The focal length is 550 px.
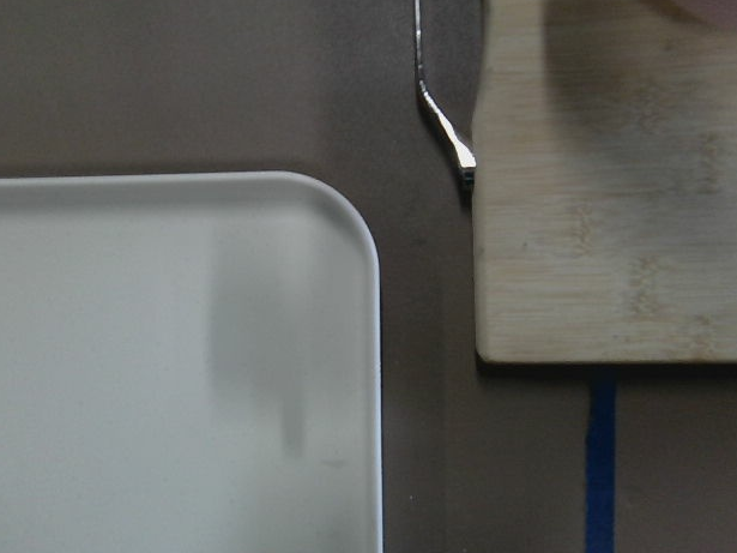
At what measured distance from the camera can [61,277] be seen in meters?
0.207

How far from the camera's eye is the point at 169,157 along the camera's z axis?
20.3 centimetres

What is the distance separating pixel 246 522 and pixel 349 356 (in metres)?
0.072

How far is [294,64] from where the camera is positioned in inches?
7.73

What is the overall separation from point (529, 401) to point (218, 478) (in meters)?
0.115

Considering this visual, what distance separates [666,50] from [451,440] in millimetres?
145

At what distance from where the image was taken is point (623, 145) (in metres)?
0.172

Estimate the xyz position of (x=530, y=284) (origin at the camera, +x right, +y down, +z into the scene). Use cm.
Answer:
(5.2, 0.3, 17.7)

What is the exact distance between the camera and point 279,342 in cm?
20.0

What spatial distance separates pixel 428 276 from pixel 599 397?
72mm

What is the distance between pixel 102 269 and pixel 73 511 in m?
0.092

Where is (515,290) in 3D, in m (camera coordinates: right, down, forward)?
(0.047, 0.005, 0.178)

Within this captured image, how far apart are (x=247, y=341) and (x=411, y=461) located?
7.3cm

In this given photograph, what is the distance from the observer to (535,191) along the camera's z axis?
17.6 centimetres

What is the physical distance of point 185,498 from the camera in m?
0.205

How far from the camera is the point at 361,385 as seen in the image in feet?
0.648

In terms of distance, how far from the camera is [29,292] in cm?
20.9

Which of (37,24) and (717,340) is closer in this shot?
(717,340)

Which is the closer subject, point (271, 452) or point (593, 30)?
point (593, 30)

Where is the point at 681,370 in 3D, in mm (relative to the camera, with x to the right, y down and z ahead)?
(106, 32, 187)
